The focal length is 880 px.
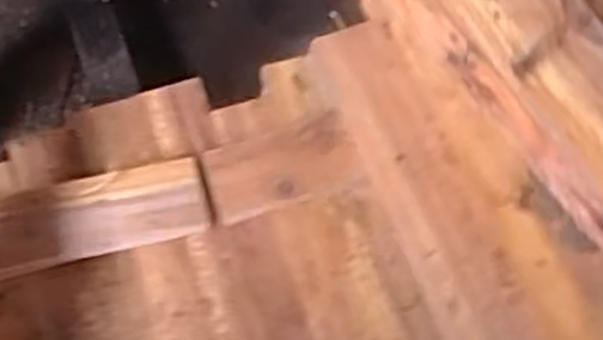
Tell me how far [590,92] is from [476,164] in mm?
133

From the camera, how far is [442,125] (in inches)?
24.84

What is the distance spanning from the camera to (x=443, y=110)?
2.069 feet

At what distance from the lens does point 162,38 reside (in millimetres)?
1092

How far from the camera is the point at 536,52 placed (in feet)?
1.65

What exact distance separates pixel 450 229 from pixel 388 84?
117 millimetres

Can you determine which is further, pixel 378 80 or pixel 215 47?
pixel 215 47

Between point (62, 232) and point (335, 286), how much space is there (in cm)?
19.9

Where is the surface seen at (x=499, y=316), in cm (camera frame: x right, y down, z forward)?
(12.8, 9.5, 59.5)

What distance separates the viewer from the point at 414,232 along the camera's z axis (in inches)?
24.11

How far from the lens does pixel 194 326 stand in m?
0.62

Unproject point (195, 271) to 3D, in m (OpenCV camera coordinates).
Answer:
(-0.076, 0.073, 0.637)

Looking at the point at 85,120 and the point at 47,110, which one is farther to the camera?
the point at 47,110

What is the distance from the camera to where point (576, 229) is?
54.3 cm

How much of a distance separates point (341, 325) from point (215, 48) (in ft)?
1.77

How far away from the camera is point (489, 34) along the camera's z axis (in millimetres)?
517

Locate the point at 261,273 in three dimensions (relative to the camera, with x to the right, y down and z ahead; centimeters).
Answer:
(-2.9, 7.5, 64.4)

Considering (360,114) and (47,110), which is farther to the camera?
(47,110)

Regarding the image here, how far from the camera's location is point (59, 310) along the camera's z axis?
0.62m

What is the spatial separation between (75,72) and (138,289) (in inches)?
19.11

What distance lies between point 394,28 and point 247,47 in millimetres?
448
